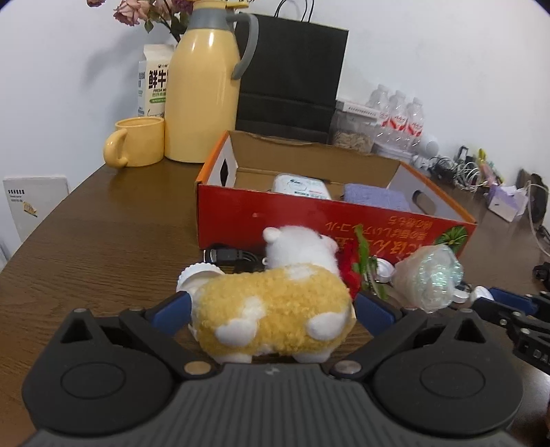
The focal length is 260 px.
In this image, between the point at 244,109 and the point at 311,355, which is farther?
the point at 244,109

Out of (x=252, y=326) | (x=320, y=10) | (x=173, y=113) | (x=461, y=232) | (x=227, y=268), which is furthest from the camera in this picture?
(x=320, y=10)

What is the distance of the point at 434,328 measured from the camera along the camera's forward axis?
0.079 meters

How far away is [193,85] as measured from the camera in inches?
14.43

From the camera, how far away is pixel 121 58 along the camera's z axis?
50.1cm

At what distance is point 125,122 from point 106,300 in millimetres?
378

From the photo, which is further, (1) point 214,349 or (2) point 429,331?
(1) point 214,349

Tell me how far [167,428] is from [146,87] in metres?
0.551

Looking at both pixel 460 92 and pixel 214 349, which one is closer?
pixel 214 349

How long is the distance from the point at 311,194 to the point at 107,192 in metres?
0.290

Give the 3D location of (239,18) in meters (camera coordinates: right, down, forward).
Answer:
(-0.057, -0.357, 0.323)

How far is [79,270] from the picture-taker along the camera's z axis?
0.192 meters

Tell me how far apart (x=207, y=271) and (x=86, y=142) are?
758mm

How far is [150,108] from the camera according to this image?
44.3 centimetres

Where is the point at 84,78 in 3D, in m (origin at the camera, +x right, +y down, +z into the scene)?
(-0.562, -0.447, 0.504)

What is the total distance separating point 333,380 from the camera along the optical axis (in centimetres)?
5.4

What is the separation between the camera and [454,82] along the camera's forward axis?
1.945 feet

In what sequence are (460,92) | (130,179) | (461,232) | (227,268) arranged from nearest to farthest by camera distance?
(227,268) < (461,232) < (130,179) < (460,92)

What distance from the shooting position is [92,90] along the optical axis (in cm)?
53.2

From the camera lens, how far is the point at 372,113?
0.515 m

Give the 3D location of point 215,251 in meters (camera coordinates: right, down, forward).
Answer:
(-0.053, 0.020, 0.229)

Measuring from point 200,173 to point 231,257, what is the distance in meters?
0.081
